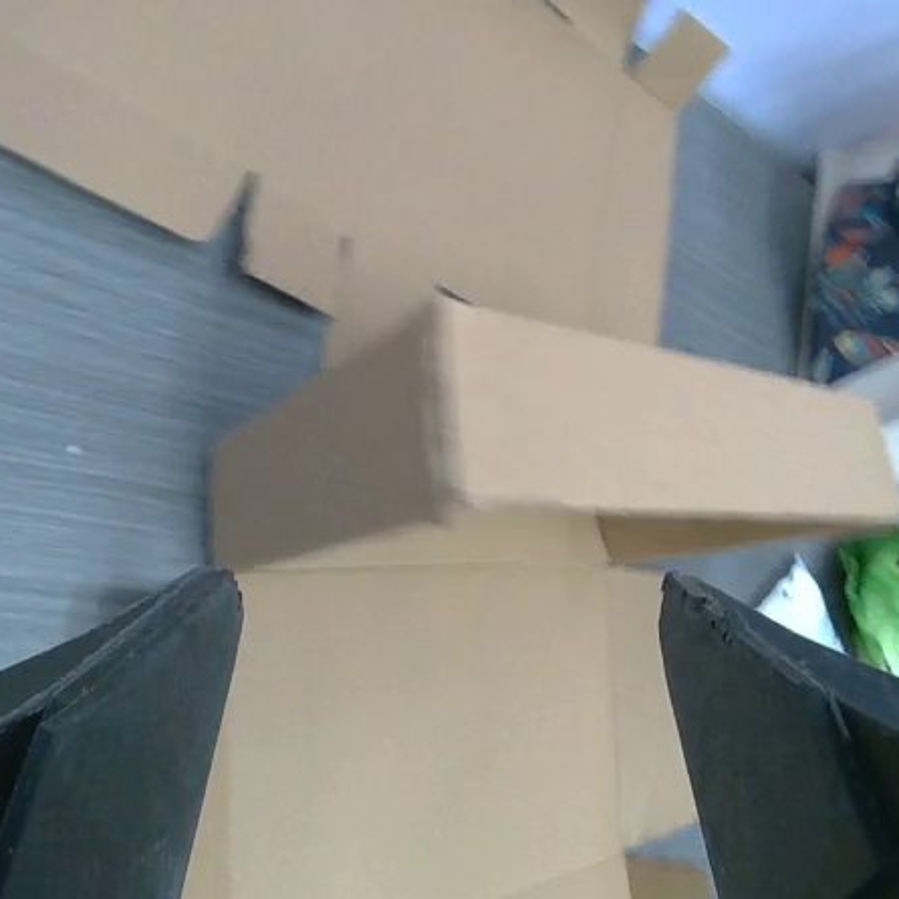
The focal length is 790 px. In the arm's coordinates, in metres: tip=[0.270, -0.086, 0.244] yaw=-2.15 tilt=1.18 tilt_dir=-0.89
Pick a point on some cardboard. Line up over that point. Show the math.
Cardboard: pixel (474, 140)
Spot straight below the gripper: (117, 619)
Gap right in the picture ≈ 0.182 m
Gap up in the picture ≈ 0.298 m
Picture right, in the arm's axes = (cos(yaw), sin(yaw)) = (cos(-2.15), sin(-2.15)) = (-0.547, -0.837)
Picture up, in the arm's axes = (-sin(yaw), cos(yaw)) = (0.837, -0.547)
Move = gap right × picture right + gap up × picture up = 0.182 × (-0.547, -0.837) + 0.298 × (0.837, -0.547) = (0.150, -0.315) m
Goal = tip + move = (0.270, -0.086) + (0.150, -0.315) = (0.420, -0.401) m
Distance to move = √(0.150² + (-0.315)²) = 0.349 m
Already lined up (within 0.02 m)? 0.349 ≥ 0.02, so no
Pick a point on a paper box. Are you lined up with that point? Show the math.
Paper box: pixel (452, 754)
Spot straight below the gripper: (117, 619)
Gap right in the picture ≈ 0.175 m
Gap up in the picture ≈ -0.067 m
Picture right, in the arm's axes = (cos(yaw), sin(yaw)) = (cos(-2.15), sin(-2.15)) = (-0.547, -0.837)
Picture up, in the arm's axes = (-sin(yaw), cos(yaw)) = (0.837, -0.547)
Move = gap right × picture right + gap up × picture up = 0.175 × (-0.547, -0.837) + (-0.067) × (0.837, -0.547) = (-0.152, -0.110) m
Goal = tip + move = (0.270, -0.086) + (-0.152, -0.110) = (0.118, -0.196) m
Distance to move = √((-0.152)² + (-0.110)²) = 0.188 m
Lined up (within 0.02 m)? 0.188 ≥ 0.02, so no
